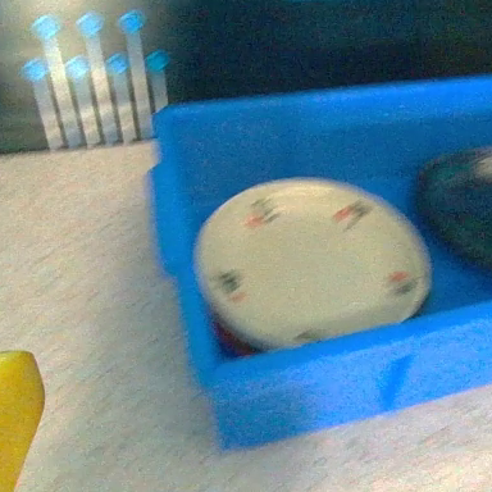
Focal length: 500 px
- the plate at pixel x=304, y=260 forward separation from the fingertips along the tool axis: 228 mm.
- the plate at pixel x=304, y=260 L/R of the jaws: Right.
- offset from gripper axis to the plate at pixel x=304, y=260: Right: 11 mm / down: 126 mm.
